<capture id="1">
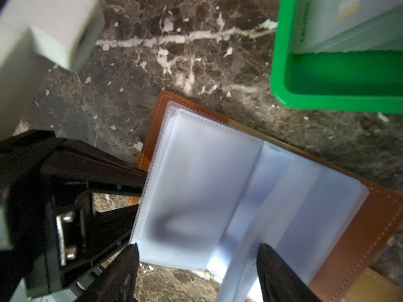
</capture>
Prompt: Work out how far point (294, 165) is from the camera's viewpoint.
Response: around 10.2 centimeters

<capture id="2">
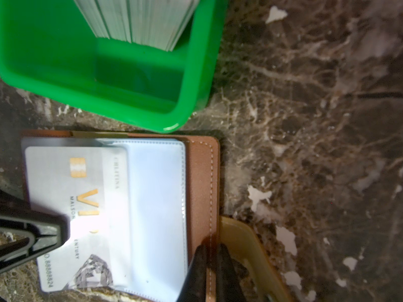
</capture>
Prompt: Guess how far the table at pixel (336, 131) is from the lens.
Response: around 7.2 centimeters

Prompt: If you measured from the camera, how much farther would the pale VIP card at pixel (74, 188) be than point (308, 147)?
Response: around 3.2 centimeters

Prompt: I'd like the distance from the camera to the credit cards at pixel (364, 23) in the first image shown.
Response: around 7.3 centimeters

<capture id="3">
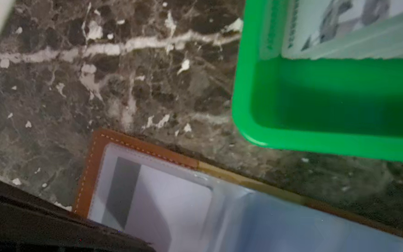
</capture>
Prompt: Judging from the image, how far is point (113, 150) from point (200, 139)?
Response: around 4.2 centimeters

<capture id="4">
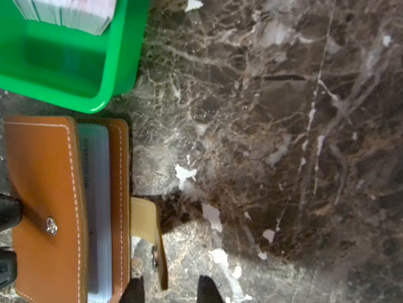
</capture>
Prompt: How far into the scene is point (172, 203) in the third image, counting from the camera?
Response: around 13.8 centimeters

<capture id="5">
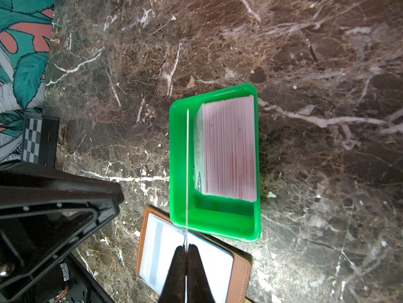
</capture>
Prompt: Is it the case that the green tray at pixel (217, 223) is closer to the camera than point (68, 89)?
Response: yes

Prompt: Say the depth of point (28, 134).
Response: around 41.2 centimeters

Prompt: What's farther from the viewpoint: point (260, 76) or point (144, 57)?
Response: point (144, 57)

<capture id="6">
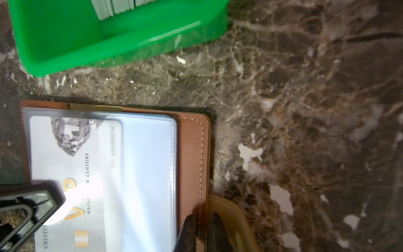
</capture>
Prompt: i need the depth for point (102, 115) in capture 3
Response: around 16.0 centimeters

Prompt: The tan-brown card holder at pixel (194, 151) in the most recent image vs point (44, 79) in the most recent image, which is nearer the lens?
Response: the tan-brown card holder at pixel (194, 151) in the most recent image

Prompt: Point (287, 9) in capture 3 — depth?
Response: around 13.5 centimeters

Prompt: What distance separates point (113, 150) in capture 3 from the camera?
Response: around 14.8 centimeters

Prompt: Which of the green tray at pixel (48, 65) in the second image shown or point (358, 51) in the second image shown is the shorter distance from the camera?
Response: point (358, 51) in the second image shown

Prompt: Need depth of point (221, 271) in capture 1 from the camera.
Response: around 12.1 centimeters

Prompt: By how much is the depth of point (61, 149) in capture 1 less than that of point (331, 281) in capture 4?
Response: 3.7 centimeters

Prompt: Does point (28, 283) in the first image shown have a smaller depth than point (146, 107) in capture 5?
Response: yes

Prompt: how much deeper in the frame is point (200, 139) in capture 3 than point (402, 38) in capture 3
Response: around 3.3 centimeters

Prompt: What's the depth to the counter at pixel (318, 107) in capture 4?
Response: around 12.0 centimeters

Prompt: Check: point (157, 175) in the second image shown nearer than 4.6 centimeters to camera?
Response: no

